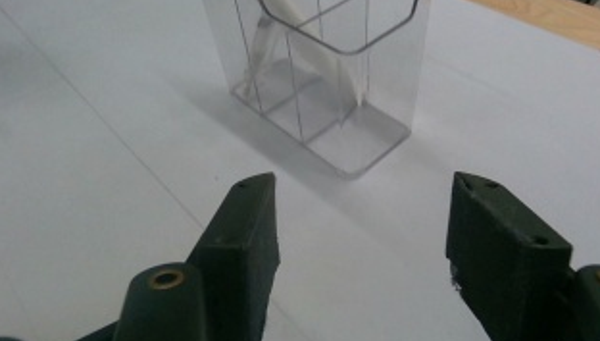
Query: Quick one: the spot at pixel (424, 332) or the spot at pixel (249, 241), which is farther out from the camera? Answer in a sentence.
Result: Comparing the spot at pixel (424, 332) and the spot at pixel (249, 241), the more distant object is the spot at pixel (424, 332).
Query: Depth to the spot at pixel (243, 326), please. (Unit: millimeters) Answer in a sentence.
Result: The depth of the spot at pixel (243, 326) is 75 mm.
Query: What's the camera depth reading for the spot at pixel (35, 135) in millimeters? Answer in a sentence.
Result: From the viewpoint of this photo, the spot at pixel (35, 135) is 303 mm away.
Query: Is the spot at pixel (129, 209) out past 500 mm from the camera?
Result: no
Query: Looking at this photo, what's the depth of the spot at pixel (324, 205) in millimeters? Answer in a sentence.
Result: The camera depth at the spot at pixel (324, 205) is 237 mm.
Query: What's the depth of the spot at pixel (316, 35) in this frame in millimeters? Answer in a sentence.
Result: The estimated depth of the spot at pixel (316, 35) from the camera is 220 mm.
